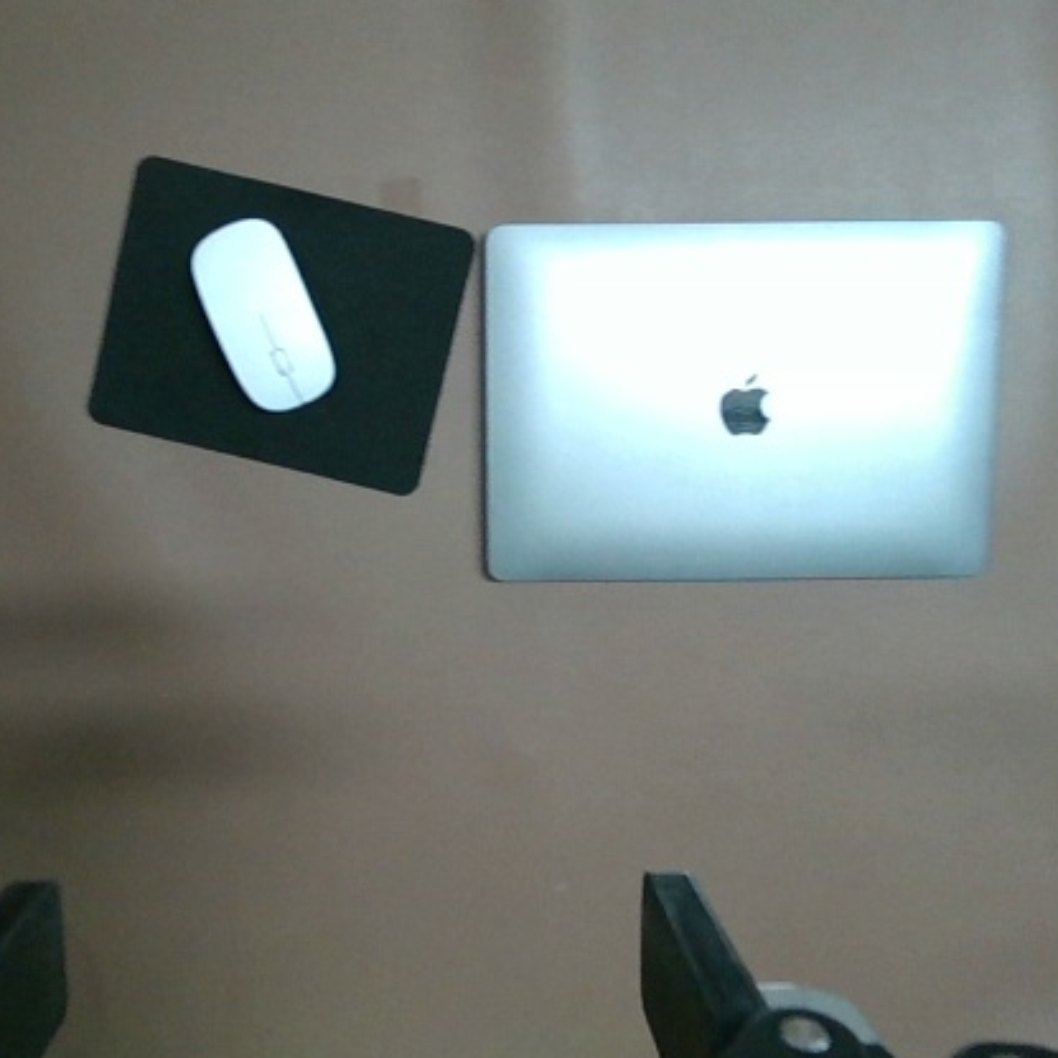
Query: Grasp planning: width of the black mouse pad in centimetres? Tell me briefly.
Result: The width of the black mouse pad is 20.6 cm.
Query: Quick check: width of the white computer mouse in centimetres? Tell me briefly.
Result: Width-wise, the white computer mouse comes in at 5.9 cm.
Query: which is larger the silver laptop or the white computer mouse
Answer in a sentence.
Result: Looking at the silver laptop and the white computer mouse, the one that is larger in reality is the silver laptop.
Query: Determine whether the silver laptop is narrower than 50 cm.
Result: yes
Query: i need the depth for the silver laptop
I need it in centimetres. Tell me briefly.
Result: The depth of the silver laptop is 58.5 cm.
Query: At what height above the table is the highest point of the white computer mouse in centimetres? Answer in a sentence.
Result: Measured up from the table, the highest point of the white computer mouse is at 2.1 cm.
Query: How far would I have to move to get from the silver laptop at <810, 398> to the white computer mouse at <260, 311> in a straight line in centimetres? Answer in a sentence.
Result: From the silver laptop at <810, 398> to the white computer mouse at <260, 311> it is 32.9 cm.
